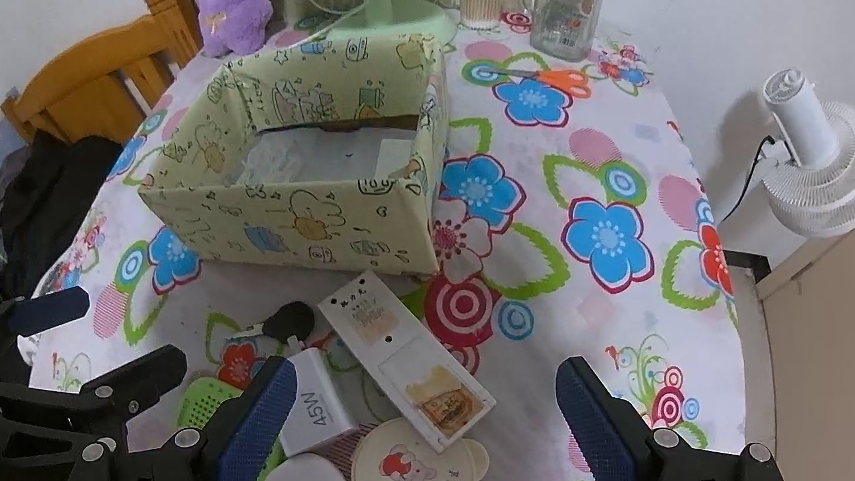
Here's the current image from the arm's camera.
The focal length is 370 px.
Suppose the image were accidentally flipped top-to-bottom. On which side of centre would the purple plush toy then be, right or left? left
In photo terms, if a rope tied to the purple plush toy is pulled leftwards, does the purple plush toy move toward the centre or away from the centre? away from the centre
